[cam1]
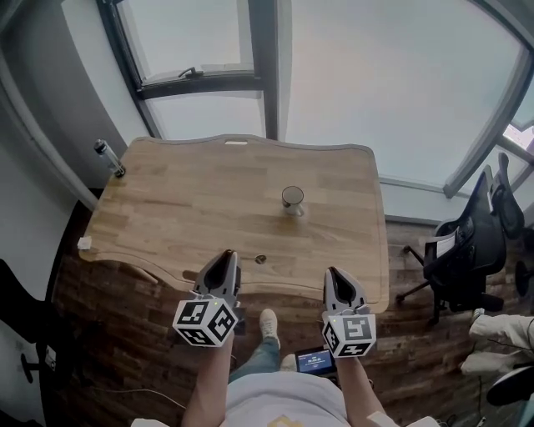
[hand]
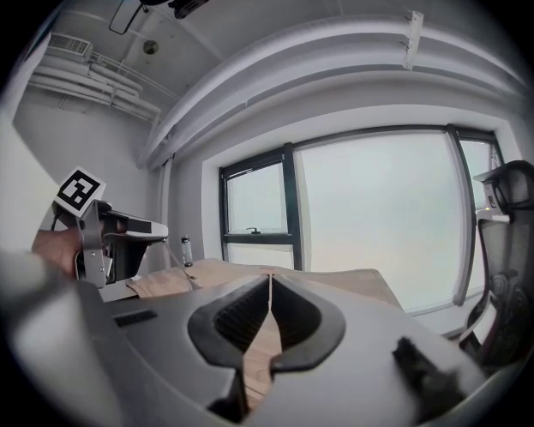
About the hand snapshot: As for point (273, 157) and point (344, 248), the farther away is point (273, 157).
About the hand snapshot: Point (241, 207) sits 150 centimeters from the camera.
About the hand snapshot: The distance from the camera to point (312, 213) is 113 centimeters.
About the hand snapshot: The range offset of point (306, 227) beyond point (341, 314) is 110 centimeters.
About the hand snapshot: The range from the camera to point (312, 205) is 113 centimeters.
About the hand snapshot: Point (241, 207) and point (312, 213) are 81 centimeters apart.
